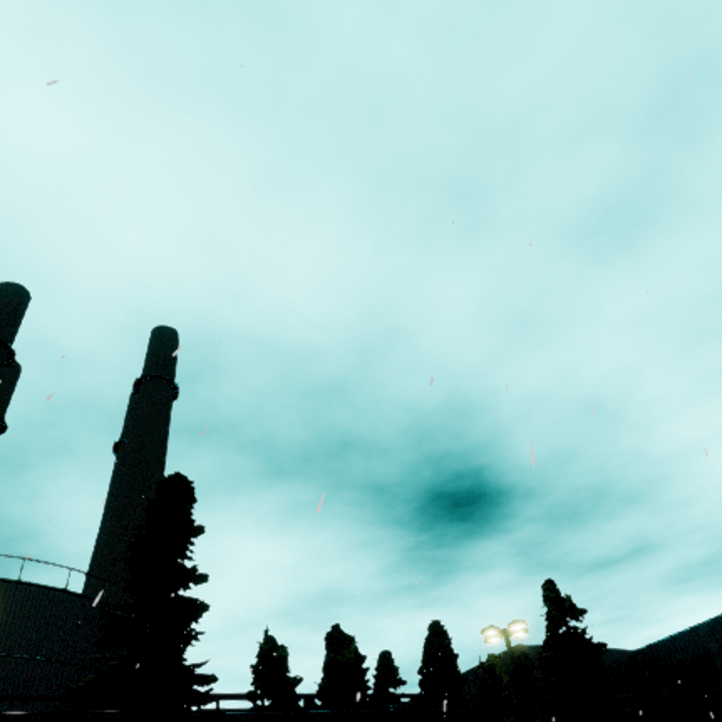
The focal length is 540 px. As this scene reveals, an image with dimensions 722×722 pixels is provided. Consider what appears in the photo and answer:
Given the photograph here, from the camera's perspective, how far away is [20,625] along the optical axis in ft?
71.7

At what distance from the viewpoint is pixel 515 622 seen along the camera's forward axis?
23918 mm

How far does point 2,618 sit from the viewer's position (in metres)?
21.6

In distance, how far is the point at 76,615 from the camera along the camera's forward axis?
2382cm

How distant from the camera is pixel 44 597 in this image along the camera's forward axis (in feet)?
76.1

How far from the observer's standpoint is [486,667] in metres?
40.4

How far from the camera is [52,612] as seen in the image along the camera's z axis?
2305cm

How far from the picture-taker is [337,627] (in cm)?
4148

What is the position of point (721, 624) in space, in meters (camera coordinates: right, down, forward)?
(32.33, 24.00, 46.38)

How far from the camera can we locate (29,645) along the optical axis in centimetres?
2164
